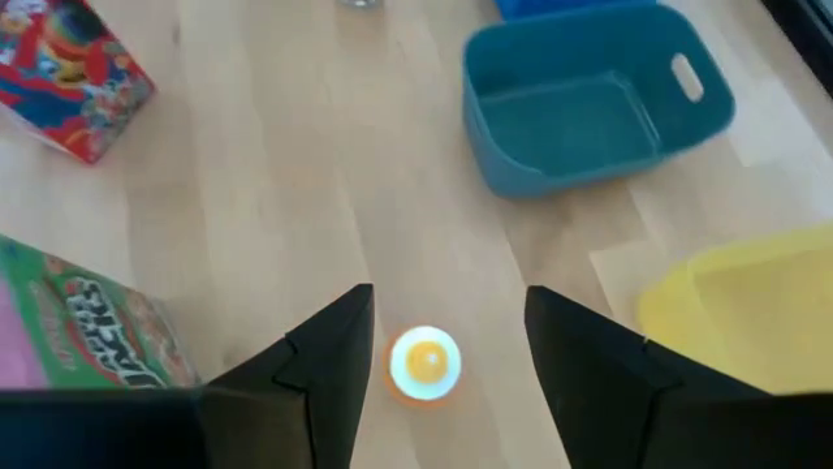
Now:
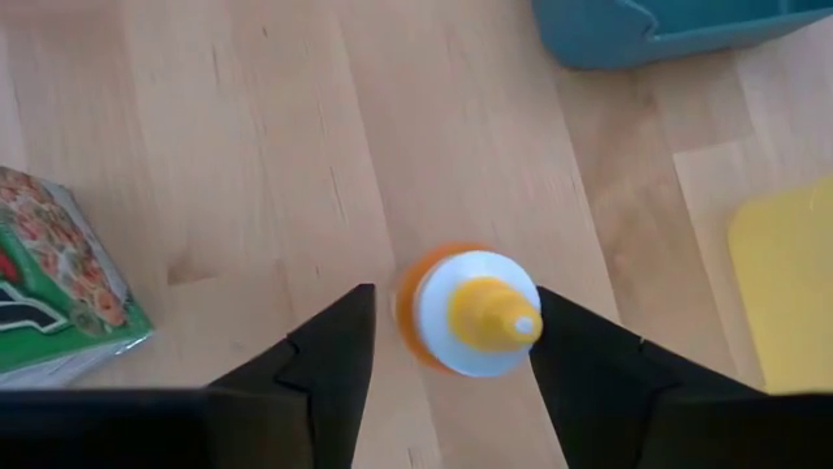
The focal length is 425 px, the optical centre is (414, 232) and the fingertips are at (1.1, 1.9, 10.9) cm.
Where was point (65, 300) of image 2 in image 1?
[164, 374]
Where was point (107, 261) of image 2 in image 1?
[182, 351]
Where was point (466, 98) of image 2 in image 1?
[435, 223]
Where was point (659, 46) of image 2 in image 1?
[558, 184]
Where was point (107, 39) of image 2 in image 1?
[189, 197]
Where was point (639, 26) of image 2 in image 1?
[535, 176]
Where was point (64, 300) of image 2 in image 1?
[164, 374]
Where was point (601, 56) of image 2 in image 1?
[522, 192]
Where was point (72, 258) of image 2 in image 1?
[165, 347]
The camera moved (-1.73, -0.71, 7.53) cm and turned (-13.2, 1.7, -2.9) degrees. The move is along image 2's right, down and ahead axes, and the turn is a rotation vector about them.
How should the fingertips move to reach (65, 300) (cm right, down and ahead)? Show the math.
In image 1: (164, 374)
Lens distortion: small
With the camera's turn undone = (164, 374) rotated by (13.2, -1.7, 2.9) degrees = (154, 260)
Disparity in x = 154 - 65 = 89 px
Pixels from centre = 154 - 414 = -260 px
Depth = (focal length × move right - pixels from centre × move ahead) / disparity = (425 × (-1.73) - (-260) × 7.53) / 89 = (-735.25 - (-1957.8)) / 89 = 1222.55 / 89 = 13.7 cm
Right of the camera ≈ -11.4 cm
Down from the camera ≈ 2.2 cm
Offset = (right, down, depth) - fingertips = (-11.4, 2.2, 13.7) - (1.1, 1.9, 10.9) = (-12.5, 0.3, 2.8) cm
Between the fingers? no
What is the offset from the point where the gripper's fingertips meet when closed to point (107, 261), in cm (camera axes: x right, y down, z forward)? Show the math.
In image 1: (182, 351)
Lens distortion: small
With the camera's turn undone = (182, 351) rotated by (13.2, -1.7, 2.9) degrees = (170, 239)
Disparity in x = 170 - 107 = 63 px
Pixels from centre = 170 - 414 = -244 px
Depth = (focal length × move right - pixels from centre × move ahead) / disparity = (425 × (-1.73) - (-244) × 7.53) / 63 = (-735.25 - (-1837.32)) / 63 = 1102.07 / 63 = 17.5 cm
Right of the camera ≈ -12.8 cm
Down from the camera ≈ 1.2 cm
Offset = (right, down, depth) - fingertips = (-12.8, 1.2, 17.5) - (1.1, 1.9, 10.9) = (-13.9, -0.7, 6.6) cm
Between the fingers? no
